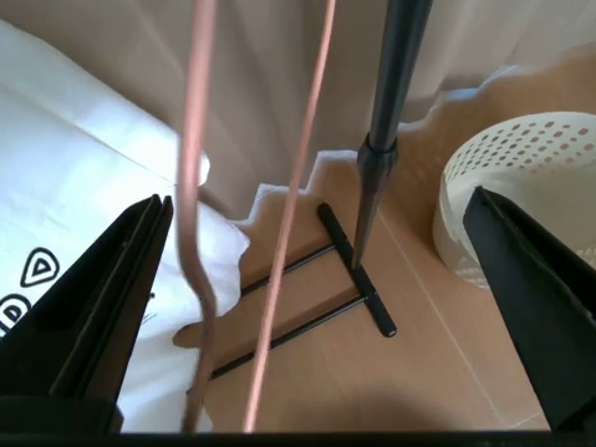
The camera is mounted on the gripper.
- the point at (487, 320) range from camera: 107 cm
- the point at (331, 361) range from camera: 108 cm
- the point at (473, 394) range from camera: 102 cm
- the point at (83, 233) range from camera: 37 cm
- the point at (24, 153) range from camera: 29 cm
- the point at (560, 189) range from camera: 104 cm
